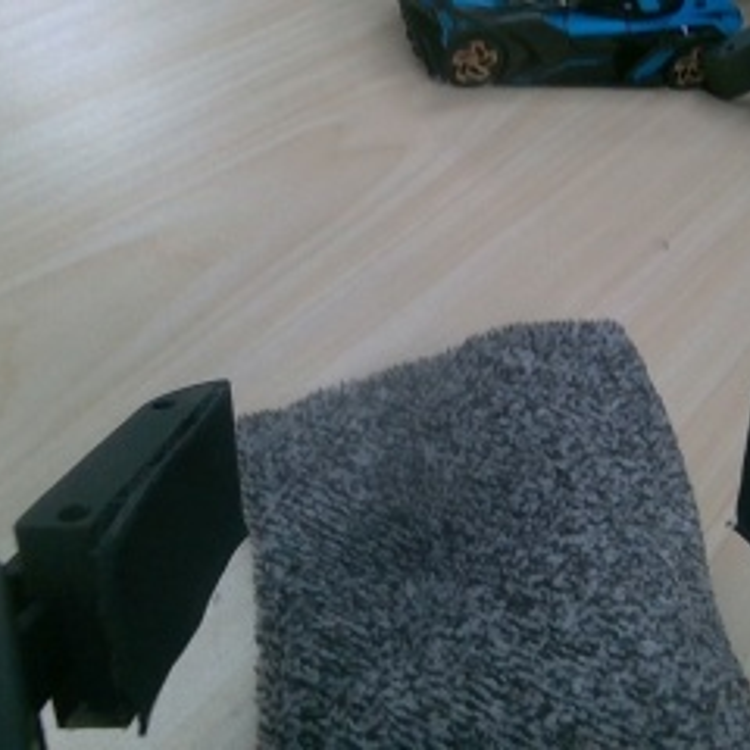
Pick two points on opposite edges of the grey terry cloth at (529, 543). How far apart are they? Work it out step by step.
True size ≈ 9.2 cm
Opposite edges: (257, 563), (697, 531)
Apparent size = √((697 − 257)² + (563 − 531)²) = 441 px
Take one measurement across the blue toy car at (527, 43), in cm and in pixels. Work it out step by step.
True size ≈ 11.4 cm
Opposite edges: (414, 43), (710, 43)
Apparent size = 710 − 414 = 296 px
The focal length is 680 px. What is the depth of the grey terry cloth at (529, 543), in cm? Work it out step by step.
Depth = focal length × true size / apparent size = 680 × 9.2 / 441 = 14.2 cm
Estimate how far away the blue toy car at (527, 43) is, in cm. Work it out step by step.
Depth = focal length × true size / apparent size = 680 × 11.4 / 296 = 26.2 cm
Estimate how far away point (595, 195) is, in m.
0.237
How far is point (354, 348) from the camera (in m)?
0.193
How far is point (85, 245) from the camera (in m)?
0.197
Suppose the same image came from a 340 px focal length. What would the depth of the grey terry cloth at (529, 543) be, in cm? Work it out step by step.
Depth = focal length × true size / apparent size = 340 × 9.2 / 441 = 7.1 cm
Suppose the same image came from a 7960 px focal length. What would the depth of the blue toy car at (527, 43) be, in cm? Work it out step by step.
Depth = focal length × true size / apparent size = 7960 × 11.4 / 296 = 306.6 cm
